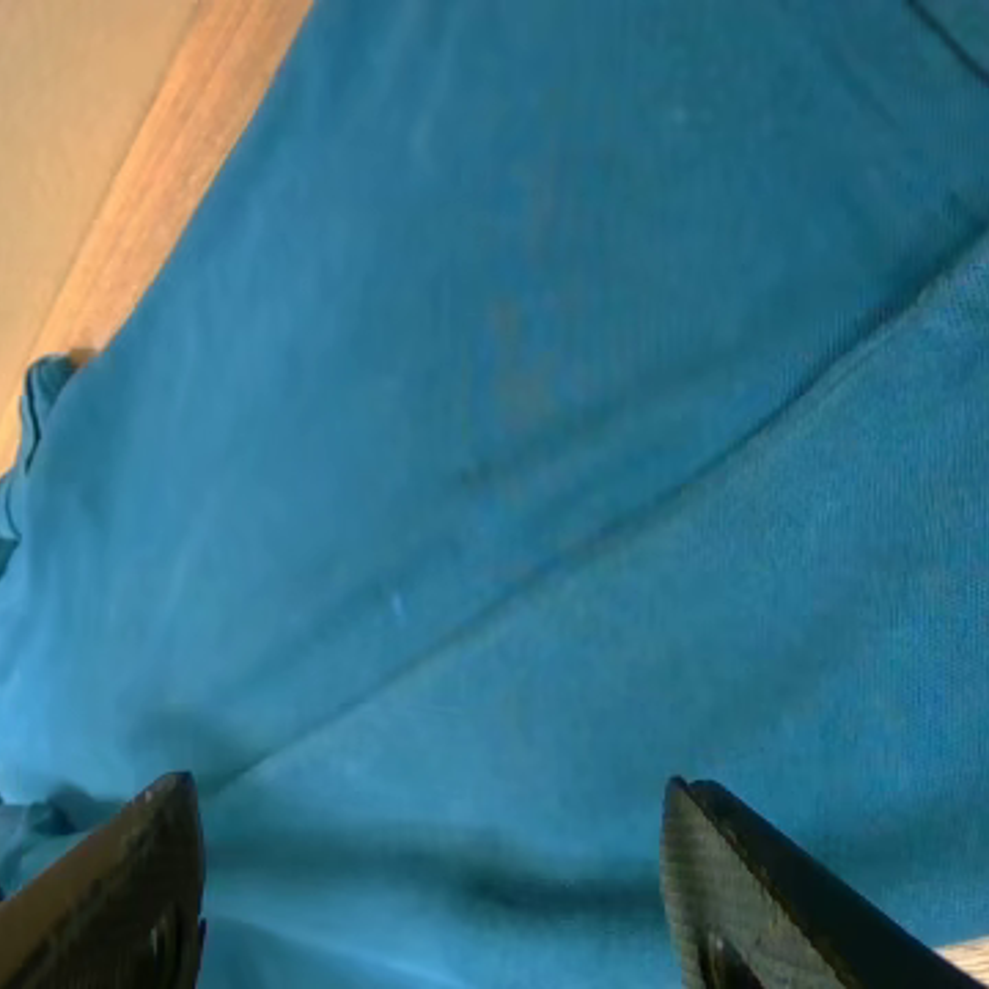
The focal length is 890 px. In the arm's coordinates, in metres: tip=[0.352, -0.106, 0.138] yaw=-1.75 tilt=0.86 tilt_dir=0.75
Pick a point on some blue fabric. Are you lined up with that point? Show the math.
Blue fabric: at (696, 416)
Going straight down, the gripper lands at: (895, 667)
Offset right in the image ≈ -0.049 m
Offset up in the image ≈ 0.062 m
Image right, in the arm's axes = (cos(yaw), sin(yaw)) = (cos(-1.75), sin(-1.75)) = (-0.178, -0.984)
Image up, in the arm's axes = (-sin(yaw), cos(yaw)) = (0.984, -0.178)
Move = offset right · image right + offset up · image up = -0.049 · (-0.178, -0.984) + 0.062 · (0.984, -0.178) = (0.070, 0.037) m
Goal = tip + move = (0.352, -0.106) + (0.070, 0.037) = (0.422, -0.069) m
Distance to move = √(0.070² + 0.037²) = 0.079 m
Lined up (within 0.02 m)? 0.079 ≥ 0.02, so no
